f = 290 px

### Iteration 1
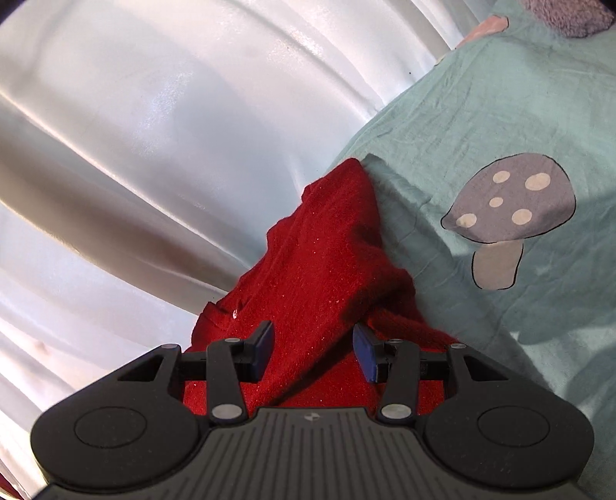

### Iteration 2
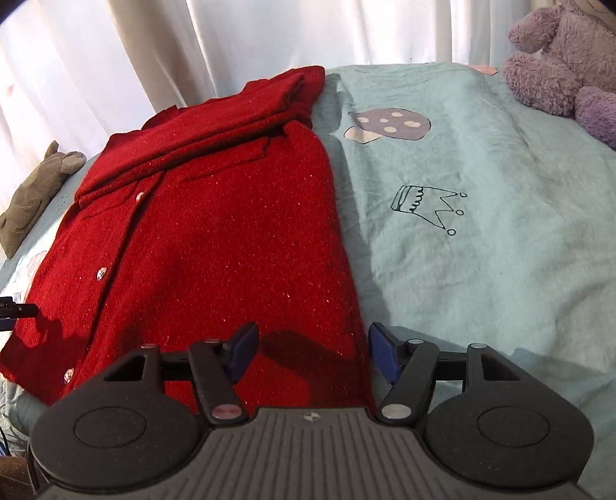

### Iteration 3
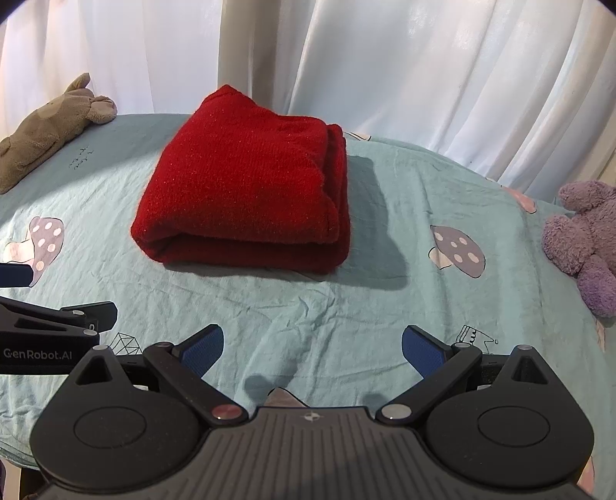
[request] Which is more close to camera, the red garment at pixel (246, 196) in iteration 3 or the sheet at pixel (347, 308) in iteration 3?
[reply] The red garment.
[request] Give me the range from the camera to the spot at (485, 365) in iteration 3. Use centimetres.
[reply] 7.8 cm.
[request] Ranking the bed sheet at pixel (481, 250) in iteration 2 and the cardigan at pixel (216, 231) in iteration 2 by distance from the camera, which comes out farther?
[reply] The cardigan.
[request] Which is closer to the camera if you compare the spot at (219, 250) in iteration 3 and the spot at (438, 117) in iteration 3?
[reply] The spot at (219, 250) in iteration 3.
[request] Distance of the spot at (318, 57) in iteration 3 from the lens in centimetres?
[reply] 43.4 cm.
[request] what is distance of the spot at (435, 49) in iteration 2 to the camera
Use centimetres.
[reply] 42.1 cm.
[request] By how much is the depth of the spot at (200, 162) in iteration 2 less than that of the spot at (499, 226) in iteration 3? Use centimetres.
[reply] 12.2 cm.
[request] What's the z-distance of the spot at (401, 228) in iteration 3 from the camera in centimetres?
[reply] 38.5 cm.
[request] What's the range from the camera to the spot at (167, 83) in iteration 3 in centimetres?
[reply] 49.2 cm.
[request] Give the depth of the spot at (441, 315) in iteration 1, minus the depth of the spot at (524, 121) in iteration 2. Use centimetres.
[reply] -9.4 cm.
